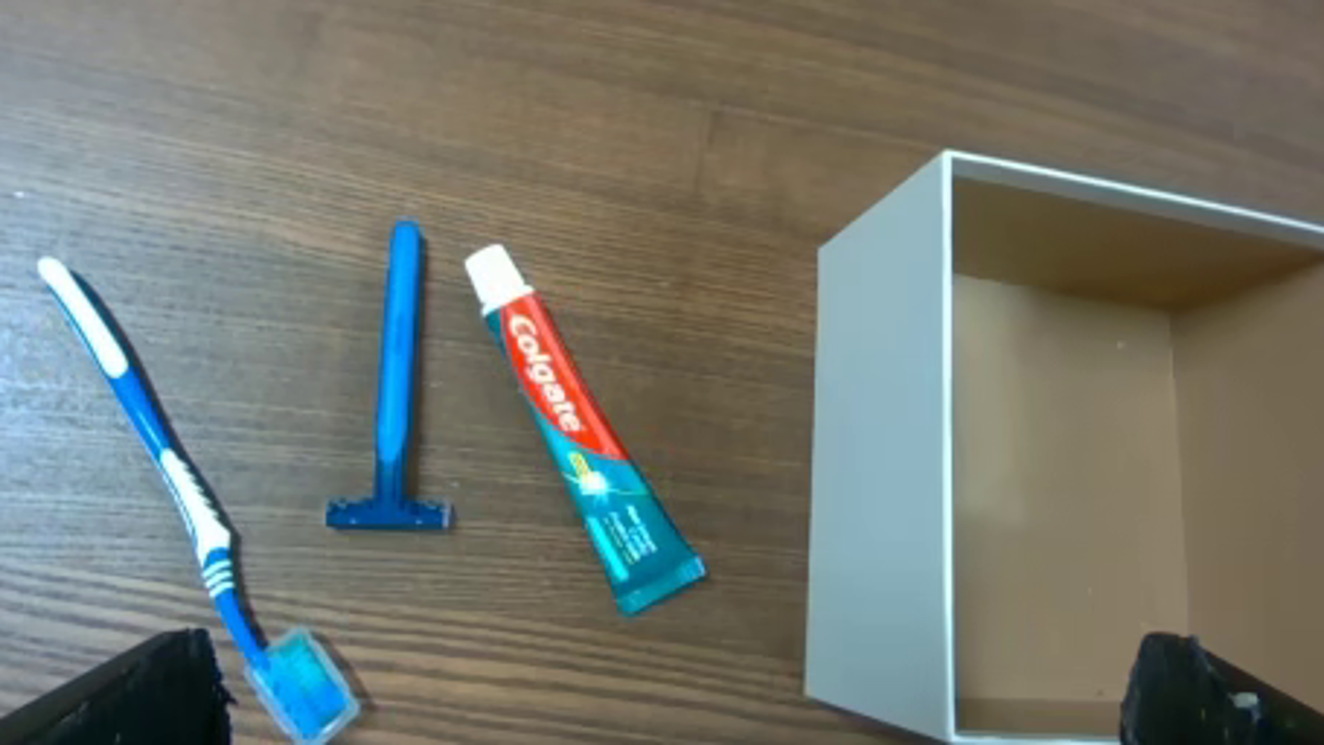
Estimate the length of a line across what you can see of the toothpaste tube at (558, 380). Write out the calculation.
True size ≈ 14.3 cm
Endpoints: (492, 247), (665, 594)
Apparent size = √((665 - 492)² + (594 - 247)²) = 388 px
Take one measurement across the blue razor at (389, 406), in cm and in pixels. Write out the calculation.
True size ≈ 10.6 cm
Endpoints: (389, 240), (389, 528)
Apparent size = 528 - 240 = 288 px
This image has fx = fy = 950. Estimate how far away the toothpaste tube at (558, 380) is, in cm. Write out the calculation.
Distance from the camera = focal length · true size / apparent size = 950 · 14.3 / 388 = 35.0 cm
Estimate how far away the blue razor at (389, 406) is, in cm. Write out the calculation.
Distance from the camera = focal length · true size / apparent size = 950 · 10.6 / 288 = 35.0 cm
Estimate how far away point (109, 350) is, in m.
0.317
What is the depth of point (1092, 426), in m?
0.422
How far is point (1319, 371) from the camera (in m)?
0.365
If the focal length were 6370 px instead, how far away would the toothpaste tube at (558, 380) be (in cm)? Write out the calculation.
Distance from the camera = focal length · true size / apparent size = 6370 · 14.3 / 388 = 234.8 cm
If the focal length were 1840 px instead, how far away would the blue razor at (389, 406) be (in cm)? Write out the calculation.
Distance from the camera = focal length · true size / apparent size = 1840 · 10.6 / 288 = 67.7 cm
